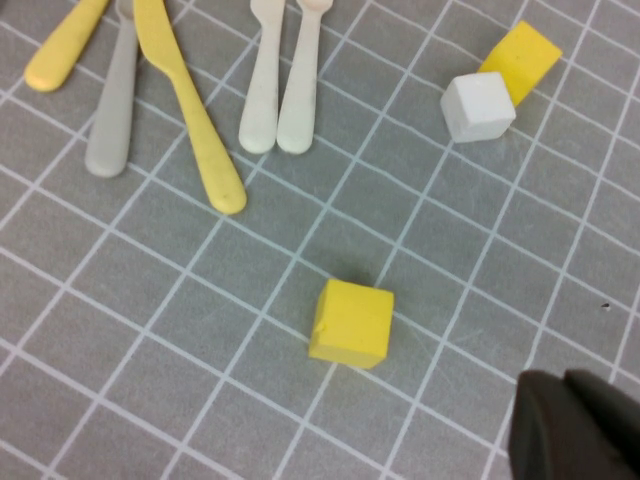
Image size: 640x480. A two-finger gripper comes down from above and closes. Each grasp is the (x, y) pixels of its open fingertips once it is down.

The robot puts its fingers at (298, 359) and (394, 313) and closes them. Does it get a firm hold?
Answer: Yes

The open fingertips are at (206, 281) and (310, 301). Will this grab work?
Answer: No

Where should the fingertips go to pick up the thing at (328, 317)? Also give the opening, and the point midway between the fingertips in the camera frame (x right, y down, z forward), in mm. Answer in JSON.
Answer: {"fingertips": [[293, 318], [395, 341]], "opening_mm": 59, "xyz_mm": [15, 43, 336]}

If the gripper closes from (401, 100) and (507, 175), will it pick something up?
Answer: No

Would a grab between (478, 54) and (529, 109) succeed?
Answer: Yes

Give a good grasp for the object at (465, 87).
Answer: [[459, 66], [521, 124]]

